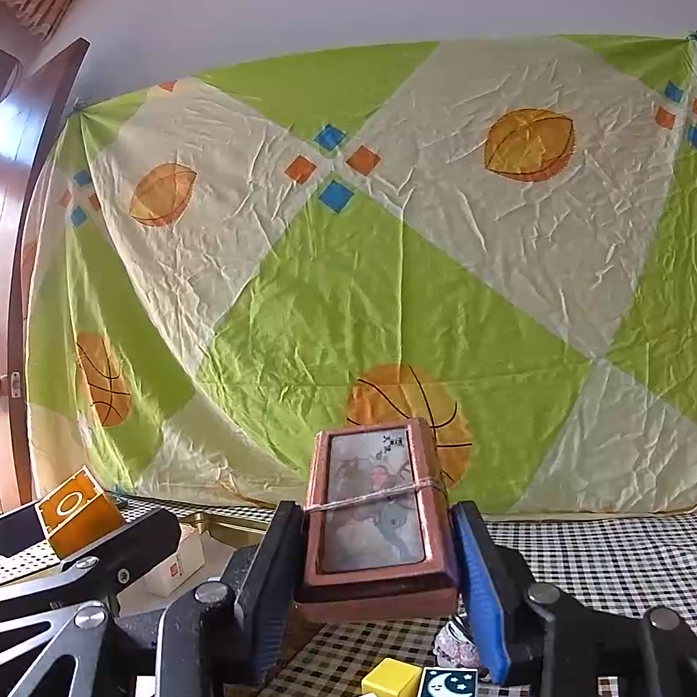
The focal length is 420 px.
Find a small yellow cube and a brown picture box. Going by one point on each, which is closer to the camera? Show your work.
Small yellow cube: at (394, 680), depth ≈ 20.1 cm
Brown picture box: at (378, 560), depth ≈ 10.1 cm
Compare the depths: 10.1 < 20.1
Closer to the camera: brown picture box
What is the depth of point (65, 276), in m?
0.618
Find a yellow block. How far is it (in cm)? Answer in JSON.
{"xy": [78, 513], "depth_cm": 12.4}
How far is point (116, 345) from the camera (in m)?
0.600
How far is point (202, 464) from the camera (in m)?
0.600
